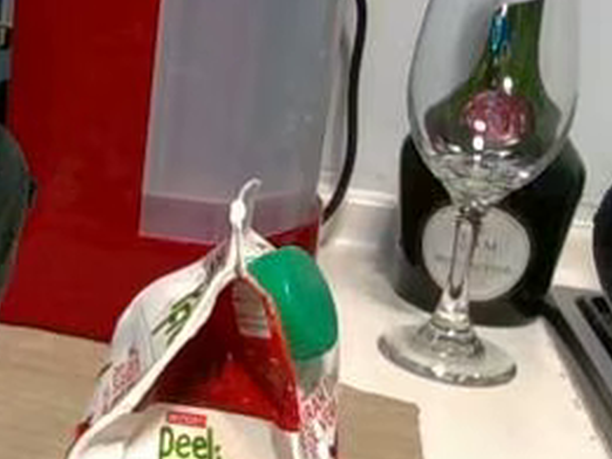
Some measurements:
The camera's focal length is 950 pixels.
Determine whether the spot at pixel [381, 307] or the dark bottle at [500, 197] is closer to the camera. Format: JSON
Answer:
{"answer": "dark bottle at [500, 197]"}
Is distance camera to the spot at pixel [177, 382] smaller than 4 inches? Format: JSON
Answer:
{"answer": false}
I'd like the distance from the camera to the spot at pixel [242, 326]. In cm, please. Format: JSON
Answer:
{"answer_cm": 23}
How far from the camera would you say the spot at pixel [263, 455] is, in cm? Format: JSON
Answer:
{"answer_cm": 23}
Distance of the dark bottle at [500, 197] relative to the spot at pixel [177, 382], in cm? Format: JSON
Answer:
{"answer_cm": 25}
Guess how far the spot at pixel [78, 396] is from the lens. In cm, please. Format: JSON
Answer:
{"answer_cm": 36}
